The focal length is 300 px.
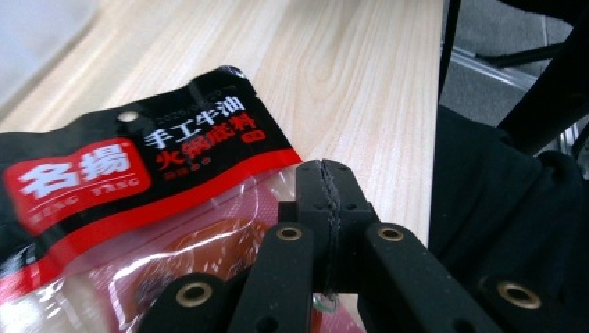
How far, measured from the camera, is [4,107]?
5.01 inches

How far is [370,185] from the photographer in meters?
0.147

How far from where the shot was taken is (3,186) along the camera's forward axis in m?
0.104

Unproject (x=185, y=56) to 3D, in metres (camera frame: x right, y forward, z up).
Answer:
(-0.059, 0.161, 0.059)

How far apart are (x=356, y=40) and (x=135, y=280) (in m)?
0.175

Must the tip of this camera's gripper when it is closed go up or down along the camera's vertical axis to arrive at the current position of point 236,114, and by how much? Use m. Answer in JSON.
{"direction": "up", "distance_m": 0.031}

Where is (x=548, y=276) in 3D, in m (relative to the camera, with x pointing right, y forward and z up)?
(0.174, 0.205, -0.076)

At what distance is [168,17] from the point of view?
171 millimetres

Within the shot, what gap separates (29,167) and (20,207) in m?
0.016

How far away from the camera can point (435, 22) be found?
0.215m

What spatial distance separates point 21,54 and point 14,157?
0.045m

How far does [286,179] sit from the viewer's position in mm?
130

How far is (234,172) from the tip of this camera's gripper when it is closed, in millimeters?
35

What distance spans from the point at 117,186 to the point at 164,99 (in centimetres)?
5.3

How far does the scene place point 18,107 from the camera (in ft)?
0.433

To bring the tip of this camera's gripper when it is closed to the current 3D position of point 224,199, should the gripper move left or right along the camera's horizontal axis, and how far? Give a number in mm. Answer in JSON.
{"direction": "left", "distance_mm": 36}

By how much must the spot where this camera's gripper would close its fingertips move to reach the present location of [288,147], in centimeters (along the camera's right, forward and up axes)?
(-1.2, 2.1, 1.6)

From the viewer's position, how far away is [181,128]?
0.132m

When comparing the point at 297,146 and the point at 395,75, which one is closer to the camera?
the point at 297,146

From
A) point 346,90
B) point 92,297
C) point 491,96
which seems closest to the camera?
point 92,297

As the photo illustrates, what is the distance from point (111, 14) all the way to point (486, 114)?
4.035 ft

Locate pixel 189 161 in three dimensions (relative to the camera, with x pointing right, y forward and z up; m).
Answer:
(-0.042, 0.121, 0.002)

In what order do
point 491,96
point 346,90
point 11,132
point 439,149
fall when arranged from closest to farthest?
point 11,132
point 346,90
point 439,149
point 491,96

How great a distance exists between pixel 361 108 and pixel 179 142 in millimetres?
97

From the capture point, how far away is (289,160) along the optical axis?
13.2 cm

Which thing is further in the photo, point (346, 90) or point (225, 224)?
point (346, 90)
